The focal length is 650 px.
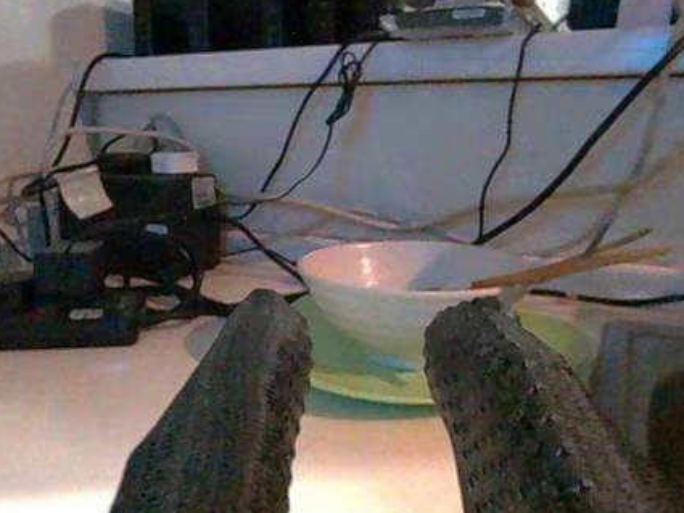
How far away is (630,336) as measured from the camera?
0.493 meters

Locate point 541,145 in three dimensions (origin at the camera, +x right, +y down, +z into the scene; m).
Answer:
(0.175, -0.097, 0.569)

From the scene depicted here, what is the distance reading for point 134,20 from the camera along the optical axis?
0.807 meters

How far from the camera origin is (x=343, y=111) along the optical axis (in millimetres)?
589

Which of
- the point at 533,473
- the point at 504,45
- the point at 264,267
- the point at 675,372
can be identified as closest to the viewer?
the point at 533,473

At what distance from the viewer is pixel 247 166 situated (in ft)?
2.379

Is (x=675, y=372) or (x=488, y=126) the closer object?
(x=675, y=372)

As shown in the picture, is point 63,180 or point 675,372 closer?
point 675,372

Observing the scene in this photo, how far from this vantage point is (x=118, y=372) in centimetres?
43.8

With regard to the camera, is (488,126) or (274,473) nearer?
(274,473)

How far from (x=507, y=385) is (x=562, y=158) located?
1.722 ft

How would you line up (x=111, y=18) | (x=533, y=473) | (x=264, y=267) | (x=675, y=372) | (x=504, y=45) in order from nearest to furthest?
(x=533, y=473)
(x=675, y=372)
(x=504, y=45)
(x=264, y=267)
(x=111, y=18)

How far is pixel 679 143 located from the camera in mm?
525

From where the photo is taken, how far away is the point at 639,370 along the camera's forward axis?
1.455ft

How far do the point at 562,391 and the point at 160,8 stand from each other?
83.4 cm

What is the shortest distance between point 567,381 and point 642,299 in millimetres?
539

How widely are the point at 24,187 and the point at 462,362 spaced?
2.470 feet

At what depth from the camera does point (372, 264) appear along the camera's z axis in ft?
1.623

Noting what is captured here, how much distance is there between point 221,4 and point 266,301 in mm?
745

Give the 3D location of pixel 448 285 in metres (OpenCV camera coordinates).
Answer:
(0.079, 0.022, 0.482)

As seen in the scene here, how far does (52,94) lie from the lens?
0.771 metres

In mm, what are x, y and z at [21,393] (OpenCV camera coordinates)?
(-205, 88, 405)

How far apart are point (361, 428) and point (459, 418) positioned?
0.269 metres
